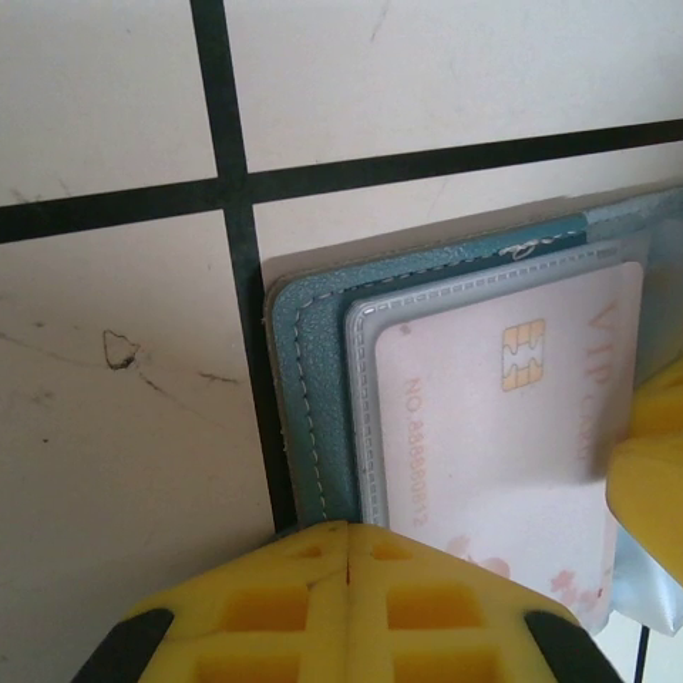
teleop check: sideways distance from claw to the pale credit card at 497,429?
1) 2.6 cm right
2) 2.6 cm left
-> 1)
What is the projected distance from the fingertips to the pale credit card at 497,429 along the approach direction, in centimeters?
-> 1.0 cm
